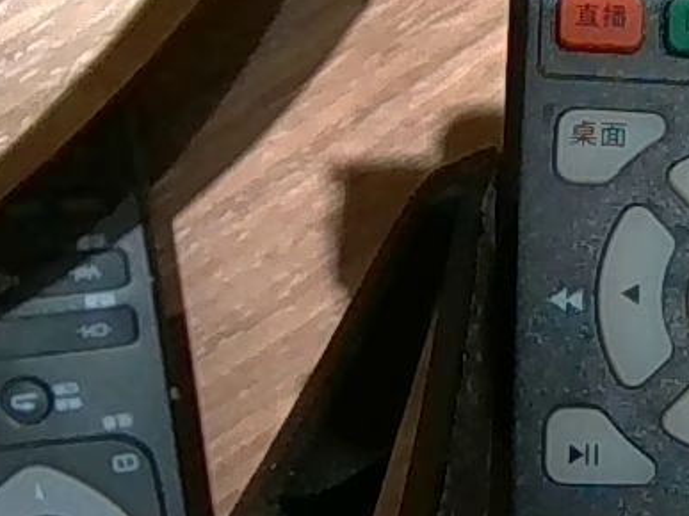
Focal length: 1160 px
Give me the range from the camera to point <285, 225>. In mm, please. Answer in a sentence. Point <285, 225> is at a depth of 237 millimeters.
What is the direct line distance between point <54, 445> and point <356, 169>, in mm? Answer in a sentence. From point <54, 445> to point <356, 169> it is 73 millimeters.
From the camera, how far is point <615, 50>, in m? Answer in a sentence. The depth of point <615, 50> is 0.087 meters.
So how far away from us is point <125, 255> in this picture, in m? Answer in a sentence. The z-distance from the camera to point <125, 255> is 0.223 meters.
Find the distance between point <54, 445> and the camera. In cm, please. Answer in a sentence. From the viewpoint of this photo, point <54, 445> is 22.8 centimeters away.
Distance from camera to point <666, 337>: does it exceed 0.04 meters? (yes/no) yes
